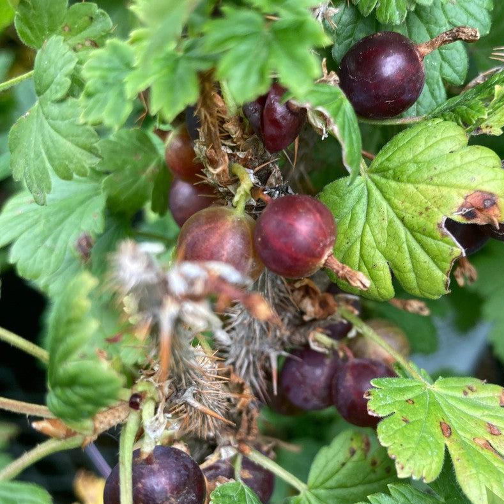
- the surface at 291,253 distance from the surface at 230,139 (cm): 2.1
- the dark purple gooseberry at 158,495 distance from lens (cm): 13.2
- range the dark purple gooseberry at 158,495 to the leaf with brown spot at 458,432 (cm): 4.8
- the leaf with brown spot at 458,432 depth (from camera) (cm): 14.6
